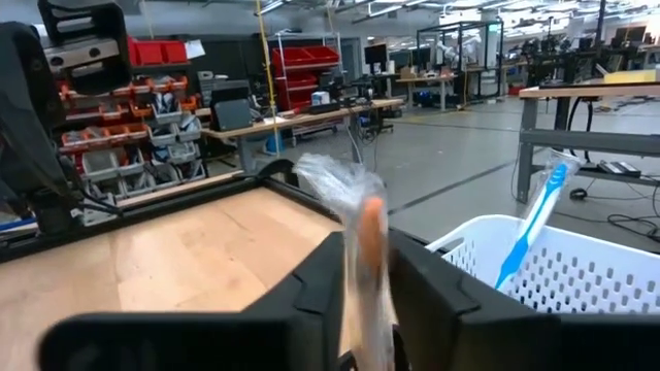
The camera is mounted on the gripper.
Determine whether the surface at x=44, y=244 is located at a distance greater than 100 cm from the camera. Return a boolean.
false
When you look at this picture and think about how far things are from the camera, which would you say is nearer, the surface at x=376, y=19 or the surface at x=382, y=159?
the surface at x=382, y=159
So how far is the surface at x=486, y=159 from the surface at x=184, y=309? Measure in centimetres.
374 cm
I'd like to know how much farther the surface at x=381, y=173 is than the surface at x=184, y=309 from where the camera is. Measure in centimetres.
317 cm
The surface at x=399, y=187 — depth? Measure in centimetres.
307 cm
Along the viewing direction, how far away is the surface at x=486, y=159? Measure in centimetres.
359 cm
